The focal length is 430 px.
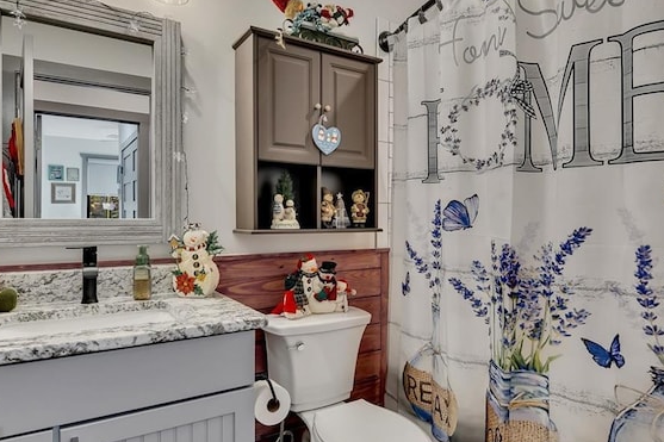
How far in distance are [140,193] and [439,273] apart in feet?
3.69

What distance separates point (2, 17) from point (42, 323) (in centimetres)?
96

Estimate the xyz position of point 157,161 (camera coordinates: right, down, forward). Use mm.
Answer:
(-633, -218, 1571)

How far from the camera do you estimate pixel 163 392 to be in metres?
1.10

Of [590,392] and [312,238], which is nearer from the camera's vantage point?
[590,392]

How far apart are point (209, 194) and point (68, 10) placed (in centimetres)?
76

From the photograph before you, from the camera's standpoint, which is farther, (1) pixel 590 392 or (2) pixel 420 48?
(2) pixel 420 48

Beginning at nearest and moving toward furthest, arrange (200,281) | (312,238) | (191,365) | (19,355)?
(19,355) < (191,365) < (200,281) < (312,238)

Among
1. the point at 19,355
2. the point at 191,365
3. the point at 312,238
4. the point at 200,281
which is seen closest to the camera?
the point at 19,355

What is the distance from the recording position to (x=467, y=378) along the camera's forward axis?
4.71 ft

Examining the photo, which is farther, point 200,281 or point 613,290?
point 200,281

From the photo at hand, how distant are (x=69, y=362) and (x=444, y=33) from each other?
150cm

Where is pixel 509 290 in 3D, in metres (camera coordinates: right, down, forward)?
(0.54, 0.21, 1.27)

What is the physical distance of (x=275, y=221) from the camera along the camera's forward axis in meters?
1.71

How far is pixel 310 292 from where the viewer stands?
1.73 meters

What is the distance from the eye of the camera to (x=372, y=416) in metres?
1.63

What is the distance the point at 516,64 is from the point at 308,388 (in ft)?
4.40

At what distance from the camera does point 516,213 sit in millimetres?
1257

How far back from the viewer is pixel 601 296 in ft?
3.48

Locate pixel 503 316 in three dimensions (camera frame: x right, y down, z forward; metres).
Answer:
(0.53, 0.29, 1.29)

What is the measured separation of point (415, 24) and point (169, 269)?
1341 millimetres

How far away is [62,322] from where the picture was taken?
1288 mm

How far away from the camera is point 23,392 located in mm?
955
